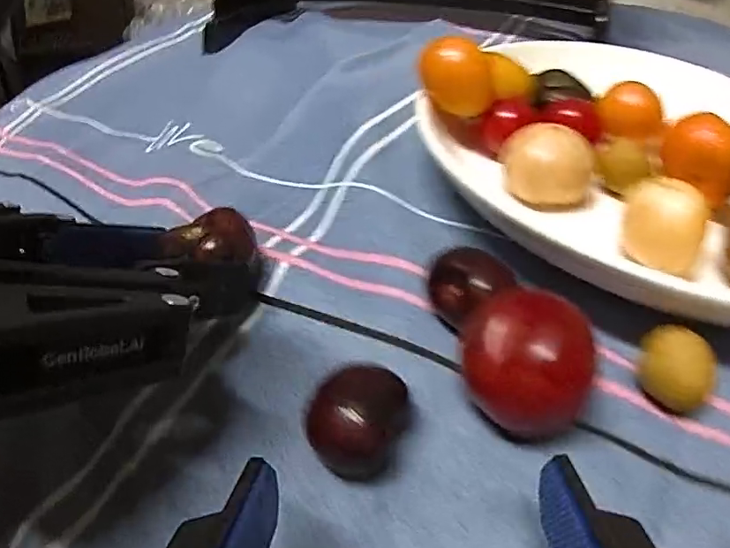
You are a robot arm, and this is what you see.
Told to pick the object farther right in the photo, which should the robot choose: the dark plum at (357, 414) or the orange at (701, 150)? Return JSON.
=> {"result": "the orange"}
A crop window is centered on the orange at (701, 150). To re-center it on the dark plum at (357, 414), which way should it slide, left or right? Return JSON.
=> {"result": "left"}
